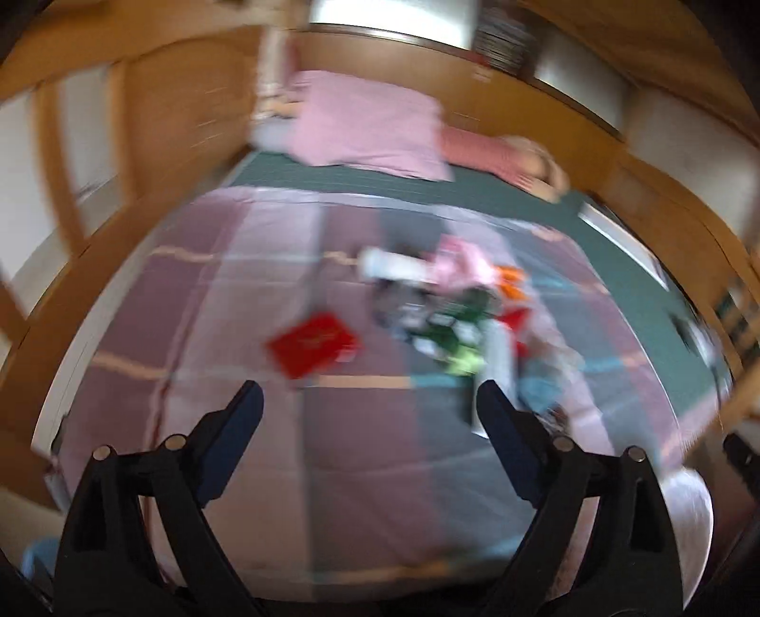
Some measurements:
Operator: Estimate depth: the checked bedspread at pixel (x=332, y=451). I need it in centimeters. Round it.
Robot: 23 centimeters
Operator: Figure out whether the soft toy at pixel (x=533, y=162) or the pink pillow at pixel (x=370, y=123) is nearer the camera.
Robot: the pink pillow
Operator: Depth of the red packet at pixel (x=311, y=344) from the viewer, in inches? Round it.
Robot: 11 inches
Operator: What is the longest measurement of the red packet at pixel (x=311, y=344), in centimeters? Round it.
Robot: 8 centimeters
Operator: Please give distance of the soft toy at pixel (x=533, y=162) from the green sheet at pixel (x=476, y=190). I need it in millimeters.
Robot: 432 millimeters
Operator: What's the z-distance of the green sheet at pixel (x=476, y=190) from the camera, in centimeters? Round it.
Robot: 78 centimeters
